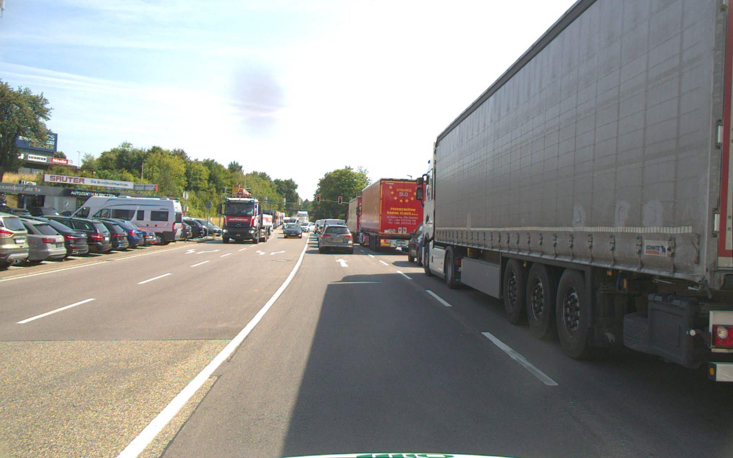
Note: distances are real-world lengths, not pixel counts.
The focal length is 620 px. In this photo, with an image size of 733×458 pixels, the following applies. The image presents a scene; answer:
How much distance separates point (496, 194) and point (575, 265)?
3.53 metres

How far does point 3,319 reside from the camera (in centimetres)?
990

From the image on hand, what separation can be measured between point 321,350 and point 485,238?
16.5 ft

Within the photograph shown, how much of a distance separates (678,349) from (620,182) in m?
1.74

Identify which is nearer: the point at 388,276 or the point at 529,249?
the point at 529,249

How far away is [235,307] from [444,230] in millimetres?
6743

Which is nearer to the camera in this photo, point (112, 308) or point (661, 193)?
point (661, 193)

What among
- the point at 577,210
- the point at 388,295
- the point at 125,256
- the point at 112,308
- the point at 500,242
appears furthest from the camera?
the point at 125,256

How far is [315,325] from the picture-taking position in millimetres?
9554

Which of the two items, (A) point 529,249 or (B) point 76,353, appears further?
(A) point 529,249

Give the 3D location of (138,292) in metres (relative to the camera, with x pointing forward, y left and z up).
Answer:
(13.97, 5.32, -1.45)

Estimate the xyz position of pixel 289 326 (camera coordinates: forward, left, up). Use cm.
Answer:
(949, 128, -148)

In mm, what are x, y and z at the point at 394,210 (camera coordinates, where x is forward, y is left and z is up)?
(33725, -1207, 795)

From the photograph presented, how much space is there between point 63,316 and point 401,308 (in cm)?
579

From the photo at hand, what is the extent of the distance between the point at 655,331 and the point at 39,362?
650cm

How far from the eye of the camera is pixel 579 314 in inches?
293

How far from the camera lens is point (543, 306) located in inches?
341

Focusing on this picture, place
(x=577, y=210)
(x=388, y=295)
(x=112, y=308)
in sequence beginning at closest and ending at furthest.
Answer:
(x=577, y=210)
(x=112, y=308)
(x=388, y=295)

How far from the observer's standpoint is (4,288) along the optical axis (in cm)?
1429

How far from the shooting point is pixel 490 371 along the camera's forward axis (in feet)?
21.5

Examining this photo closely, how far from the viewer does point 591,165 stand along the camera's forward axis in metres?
6.70

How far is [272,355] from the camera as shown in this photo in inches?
288

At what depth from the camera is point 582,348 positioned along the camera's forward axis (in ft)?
23.0
